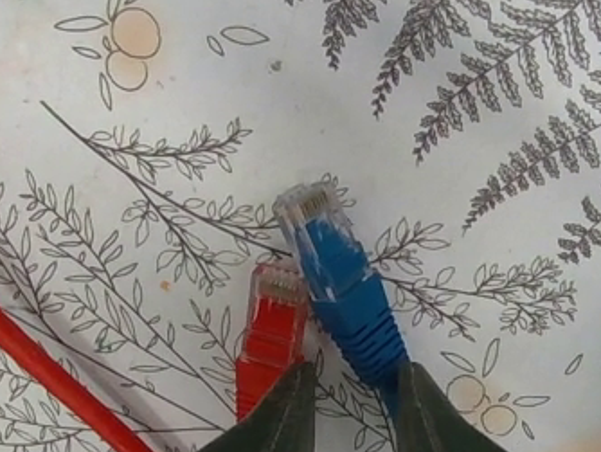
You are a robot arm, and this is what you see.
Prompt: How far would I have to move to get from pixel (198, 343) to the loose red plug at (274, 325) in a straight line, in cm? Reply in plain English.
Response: Around 2.5 cm.

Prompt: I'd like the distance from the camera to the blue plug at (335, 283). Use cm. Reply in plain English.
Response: Close to 13.8 cm.

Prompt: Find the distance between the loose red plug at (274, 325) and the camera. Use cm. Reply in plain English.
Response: The loose red plug at (274, 325) sits about 14.7 cm away.

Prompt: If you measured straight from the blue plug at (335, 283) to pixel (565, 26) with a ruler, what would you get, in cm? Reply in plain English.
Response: About 6.8 cm.

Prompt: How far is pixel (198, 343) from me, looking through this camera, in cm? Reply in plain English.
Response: Around 16.4 cm.

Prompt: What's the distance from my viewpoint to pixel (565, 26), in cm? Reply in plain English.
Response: Somewhere near 13.8 cm.

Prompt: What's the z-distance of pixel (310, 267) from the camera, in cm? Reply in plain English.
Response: Maybe 13.8 cm.

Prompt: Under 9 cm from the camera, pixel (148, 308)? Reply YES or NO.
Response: NO

